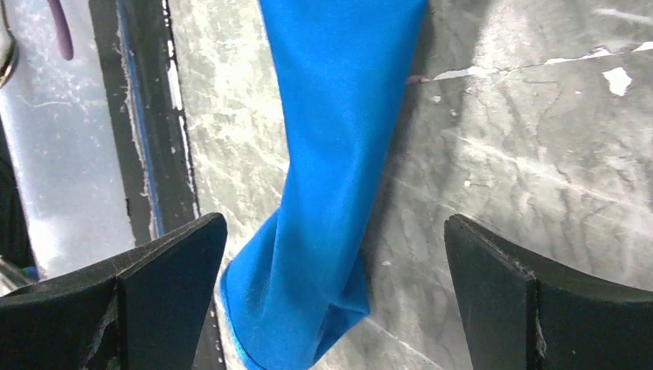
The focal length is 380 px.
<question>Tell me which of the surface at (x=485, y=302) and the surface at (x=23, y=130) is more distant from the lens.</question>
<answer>The surface at (x=23, y=130)</answer>
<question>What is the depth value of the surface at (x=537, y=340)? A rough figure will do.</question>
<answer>Around 3 inches</answer>
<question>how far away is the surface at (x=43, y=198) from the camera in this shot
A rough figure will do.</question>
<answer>Around 23 inches</answer>
